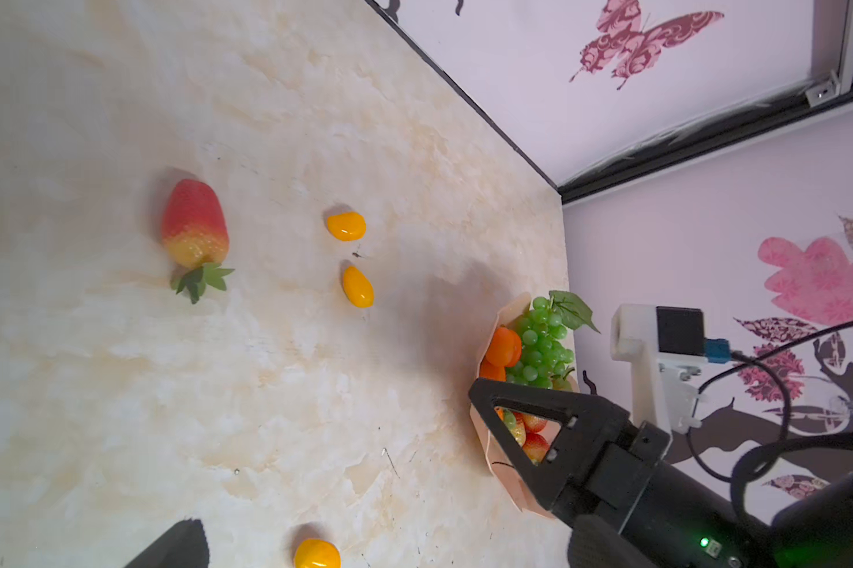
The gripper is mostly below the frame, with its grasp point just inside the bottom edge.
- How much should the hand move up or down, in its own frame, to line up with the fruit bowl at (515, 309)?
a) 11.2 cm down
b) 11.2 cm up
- a)
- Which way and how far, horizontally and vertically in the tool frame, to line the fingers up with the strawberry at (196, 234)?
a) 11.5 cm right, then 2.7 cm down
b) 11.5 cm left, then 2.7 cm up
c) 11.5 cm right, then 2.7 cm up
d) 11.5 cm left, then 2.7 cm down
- b)
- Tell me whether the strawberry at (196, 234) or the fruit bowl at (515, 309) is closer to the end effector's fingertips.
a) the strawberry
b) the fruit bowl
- a)
